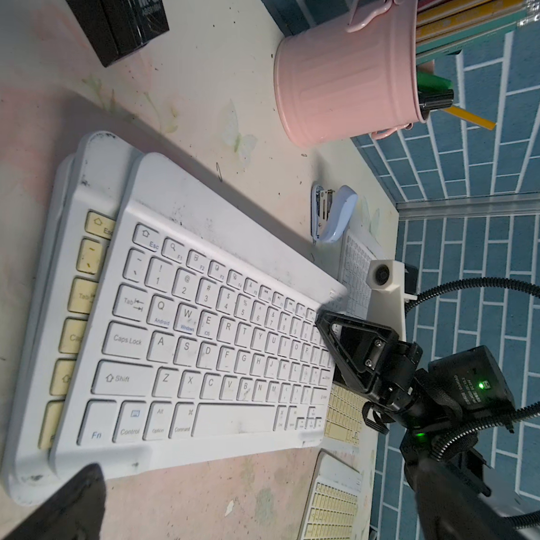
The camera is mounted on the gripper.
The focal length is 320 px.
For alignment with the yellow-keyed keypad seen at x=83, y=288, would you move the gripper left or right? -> Looks like left.
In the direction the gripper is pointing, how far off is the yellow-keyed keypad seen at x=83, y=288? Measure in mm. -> 60mm or so.
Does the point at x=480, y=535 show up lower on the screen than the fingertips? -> Yes.
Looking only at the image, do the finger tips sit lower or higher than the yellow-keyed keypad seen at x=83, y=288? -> In the image, the finger tips appear lower than the yellow-keyed keypad seen at x=83, y=288.
